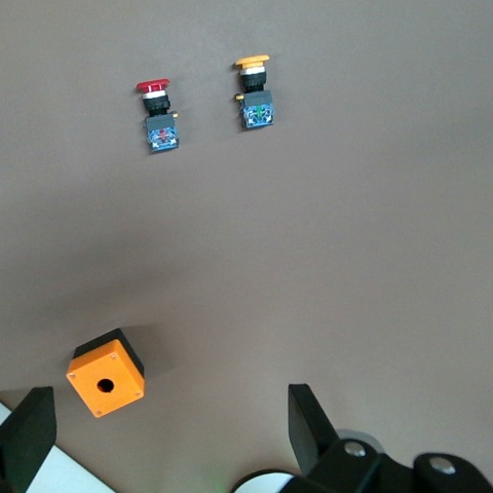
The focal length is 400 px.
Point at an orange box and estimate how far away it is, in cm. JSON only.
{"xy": [105, 372], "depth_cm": 50.2}
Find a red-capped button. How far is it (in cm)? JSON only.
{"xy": [159, 84], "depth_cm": 43.8}
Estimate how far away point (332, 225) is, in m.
0.538
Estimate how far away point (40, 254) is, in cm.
51.1
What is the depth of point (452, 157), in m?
0.525
